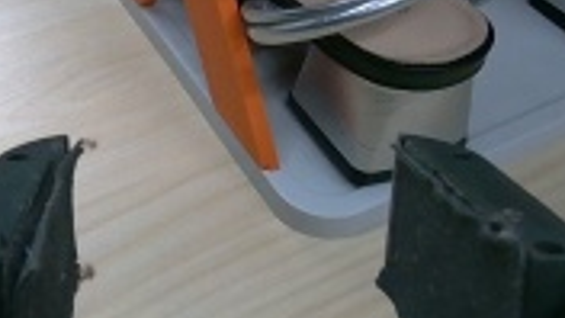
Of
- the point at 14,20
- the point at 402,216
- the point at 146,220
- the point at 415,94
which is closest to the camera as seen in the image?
the point at 402,216

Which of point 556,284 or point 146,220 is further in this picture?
point 146,220

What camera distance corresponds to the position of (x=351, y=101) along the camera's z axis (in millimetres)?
238

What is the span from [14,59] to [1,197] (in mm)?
239

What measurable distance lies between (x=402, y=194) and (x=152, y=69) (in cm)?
21.4

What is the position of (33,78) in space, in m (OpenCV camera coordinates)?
(-0.109, -0.035, 0.291)

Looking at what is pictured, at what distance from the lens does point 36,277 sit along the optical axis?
0.078 meters

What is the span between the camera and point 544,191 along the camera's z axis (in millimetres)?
275

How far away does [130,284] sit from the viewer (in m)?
0.232

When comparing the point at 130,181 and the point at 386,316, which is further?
the point at 130,181

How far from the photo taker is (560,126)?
28.5cm

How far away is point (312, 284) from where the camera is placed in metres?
0.240

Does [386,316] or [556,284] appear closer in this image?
[556,284]

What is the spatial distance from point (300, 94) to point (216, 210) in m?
0.053

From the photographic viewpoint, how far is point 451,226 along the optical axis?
90mm

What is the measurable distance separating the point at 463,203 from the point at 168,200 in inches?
7.06

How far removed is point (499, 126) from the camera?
0.278 m

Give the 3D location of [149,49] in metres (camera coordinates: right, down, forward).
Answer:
(-0.061, -0.049, 0.309)

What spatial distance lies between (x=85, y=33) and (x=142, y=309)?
0.476ft

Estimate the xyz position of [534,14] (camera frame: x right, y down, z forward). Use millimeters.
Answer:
(109, -64, 325)

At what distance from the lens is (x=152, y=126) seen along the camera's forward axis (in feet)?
0.914

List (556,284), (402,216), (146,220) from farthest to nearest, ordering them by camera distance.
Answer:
(146,220), (402,216), (556,284)

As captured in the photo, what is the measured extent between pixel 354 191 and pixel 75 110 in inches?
4.68
